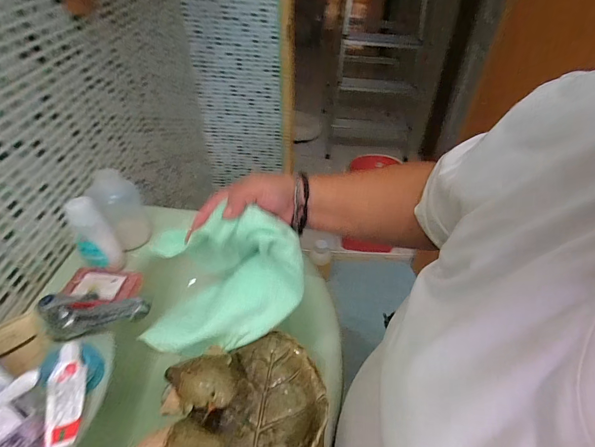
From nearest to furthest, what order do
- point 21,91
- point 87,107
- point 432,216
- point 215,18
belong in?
point 432,216, point 21,91, point 87,107, point 215,18

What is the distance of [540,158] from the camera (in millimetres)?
184

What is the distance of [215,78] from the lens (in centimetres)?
103.3

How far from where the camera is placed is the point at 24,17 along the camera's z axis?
43.8cm

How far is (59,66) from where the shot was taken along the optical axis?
1.637 ft

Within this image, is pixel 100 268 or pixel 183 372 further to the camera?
pixel 100 268

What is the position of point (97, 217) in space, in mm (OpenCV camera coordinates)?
(-253, -7, 465)

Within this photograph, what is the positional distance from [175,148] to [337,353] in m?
0.669

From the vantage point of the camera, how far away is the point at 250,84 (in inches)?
40.91

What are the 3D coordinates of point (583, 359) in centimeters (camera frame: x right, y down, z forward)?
(13.0, 6.1, 14.2)

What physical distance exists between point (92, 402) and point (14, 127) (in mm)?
322

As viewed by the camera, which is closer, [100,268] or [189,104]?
[100,268]

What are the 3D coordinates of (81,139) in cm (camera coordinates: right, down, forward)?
(-32.0, -12.6, 54.7)

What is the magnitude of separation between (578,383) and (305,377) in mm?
271

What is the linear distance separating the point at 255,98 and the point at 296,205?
78.8 centimetres

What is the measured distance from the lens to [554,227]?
167 mm

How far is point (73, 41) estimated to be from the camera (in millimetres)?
529

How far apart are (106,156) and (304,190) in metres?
0.407

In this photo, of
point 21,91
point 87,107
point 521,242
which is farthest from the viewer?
point 87,107

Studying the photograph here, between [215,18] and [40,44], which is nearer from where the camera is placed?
[40,44]

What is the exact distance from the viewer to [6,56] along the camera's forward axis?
0.419m

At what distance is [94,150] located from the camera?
57.9 centimetres

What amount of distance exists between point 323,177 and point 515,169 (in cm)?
21.9
